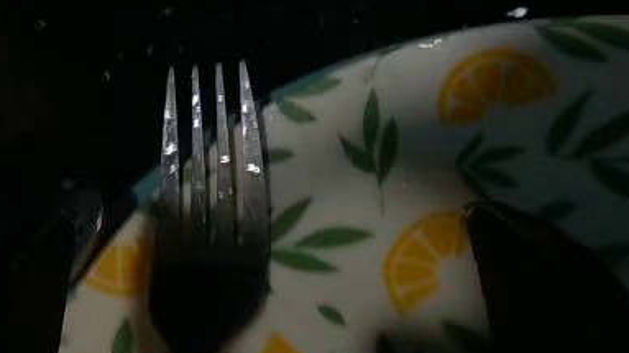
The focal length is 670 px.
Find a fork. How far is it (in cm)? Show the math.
Position in the image: (212, 252)
Opposite edges: (149, 295), (262, 302)
Span in the image = sqrt((262 - 149)**2 + (302 - 295)**2) = 113 px
Actual span ~ 2.1 cm
Distance = focal length * actual span / span in the image = 670 * 2.1 / 113 = 12.5 cm
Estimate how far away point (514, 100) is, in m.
0.124
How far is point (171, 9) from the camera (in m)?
0.215
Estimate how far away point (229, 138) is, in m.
0.145
